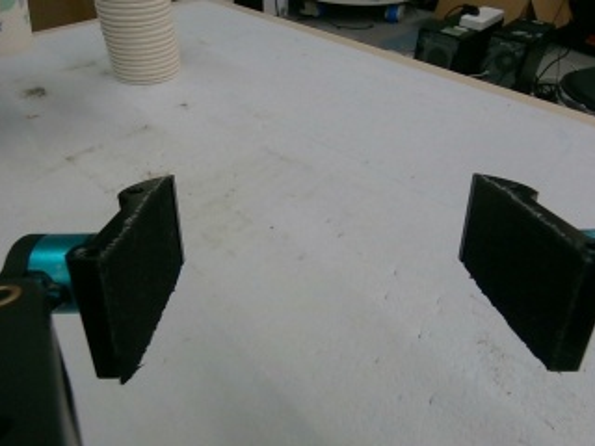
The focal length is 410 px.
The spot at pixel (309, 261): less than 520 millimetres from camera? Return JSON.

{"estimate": true}

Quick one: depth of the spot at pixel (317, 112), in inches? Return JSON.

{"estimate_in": 15.0}

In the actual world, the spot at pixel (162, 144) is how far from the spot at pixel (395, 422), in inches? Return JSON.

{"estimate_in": 10.6}

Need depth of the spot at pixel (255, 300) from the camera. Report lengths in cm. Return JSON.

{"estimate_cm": 22.0}

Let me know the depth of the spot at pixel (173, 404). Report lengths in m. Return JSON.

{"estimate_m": 0.177}

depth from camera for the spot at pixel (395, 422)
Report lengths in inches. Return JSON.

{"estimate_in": 6.9}

